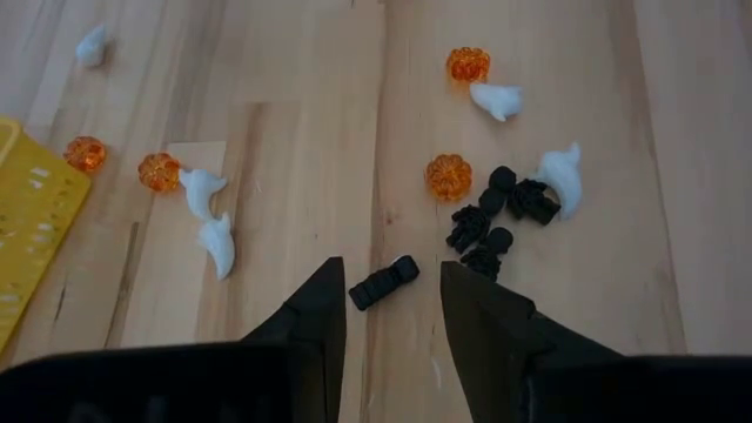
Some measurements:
Input: What movement along the gripper's own three axes takes its tips to the small white ghost located at column 497, row 99? I need it in meters. Use a full sentence.
Output: For the tool tip to get to the small white ghost located at column 497, row 99, move it 0.050 m right, 0.045 m up and 0.104 m forward.
Input: Operator question: how far should I jog the arm left/right and up/down to center on the orange bead located at column 448, row 170? I need it in meters. Use a full sentence.
Output: In its own frame, the gripper should go toward the orange bead located at column 448, row 170 by 0.024 m right and 0.011 m up.
Input: Which way should the end effector shift to line up with the yellow bin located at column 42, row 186, left or right? Use a full sentence.
Output: For alignment with the yellow bin, the direction of travel is left.
Input: How far ahead of the fingertips is the orange bead located at column 448, row 170, measured along the gripper's pointing direction? I need it in meters. Use a full sentence.
Output: The remaining forward travel before the fingers are even with the orange bead located at column 448, row 170 is 0.088 m.
Input: What is the remaining forward travel for the fingers to reach the yellow bin? I need it in meters. Use a full sentence.
Output: The approach-axis offset between the TCP and the yellow bin is 0.103 m.
